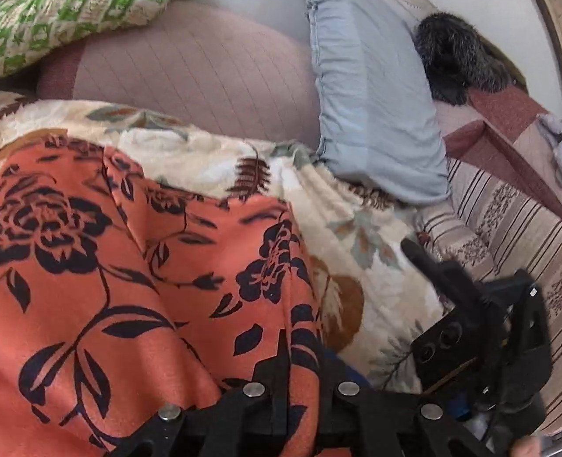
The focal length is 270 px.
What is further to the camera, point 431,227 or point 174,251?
point 431,227

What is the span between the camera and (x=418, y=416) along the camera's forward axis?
5.3 cm

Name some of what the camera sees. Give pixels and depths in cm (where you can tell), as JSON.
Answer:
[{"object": "green checked pillow", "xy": [59, 19]}, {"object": "orange floral garment", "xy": [129, 298]}, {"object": "pale blue pillow", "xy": [375, 110], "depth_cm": 39.0}, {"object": "leaf-patterned blanket", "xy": [353, 212], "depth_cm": 38.2}]

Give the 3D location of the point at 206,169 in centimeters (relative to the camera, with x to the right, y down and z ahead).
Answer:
(-9.3, -7.4, 32.1)

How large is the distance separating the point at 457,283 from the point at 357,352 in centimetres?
17.7

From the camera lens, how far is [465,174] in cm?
60.1

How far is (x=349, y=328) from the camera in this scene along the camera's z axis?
0.261 metres

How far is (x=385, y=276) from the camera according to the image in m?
0.360

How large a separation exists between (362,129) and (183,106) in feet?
0.948

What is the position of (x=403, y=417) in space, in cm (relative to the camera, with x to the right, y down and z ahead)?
(3.5, 5.3, 5.6)

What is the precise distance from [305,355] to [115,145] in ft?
1.082

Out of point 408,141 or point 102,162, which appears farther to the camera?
point 408,141

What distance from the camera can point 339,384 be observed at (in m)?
0.073

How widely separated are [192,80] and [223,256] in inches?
13.55

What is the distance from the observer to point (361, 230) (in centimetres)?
37.8

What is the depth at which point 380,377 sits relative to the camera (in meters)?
0.229

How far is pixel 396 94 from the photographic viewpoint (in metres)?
0.431

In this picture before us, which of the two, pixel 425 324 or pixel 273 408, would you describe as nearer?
pixel 273 408
